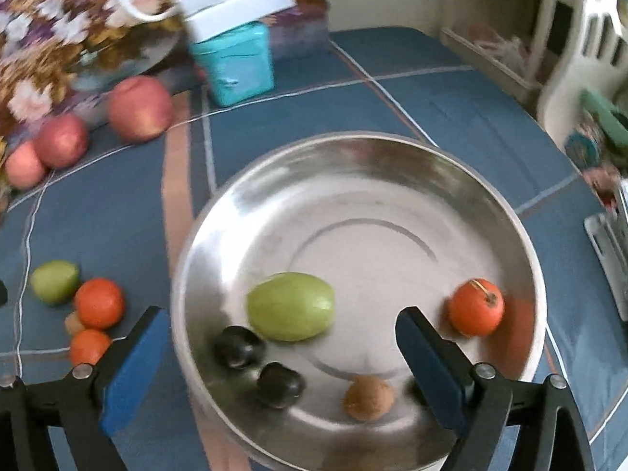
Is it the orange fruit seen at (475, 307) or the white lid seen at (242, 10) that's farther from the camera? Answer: white lid
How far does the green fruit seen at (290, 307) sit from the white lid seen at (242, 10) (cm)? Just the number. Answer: 28.1
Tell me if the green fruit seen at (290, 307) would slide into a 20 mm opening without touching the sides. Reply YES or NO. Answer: NO.
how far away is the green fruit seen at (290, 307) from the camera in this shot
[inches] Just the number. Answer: 6.0
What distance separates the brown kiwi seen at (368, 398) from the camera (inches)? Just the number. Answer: 5.2
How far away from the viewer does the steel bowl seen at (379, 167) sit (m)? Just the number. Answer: 0.221
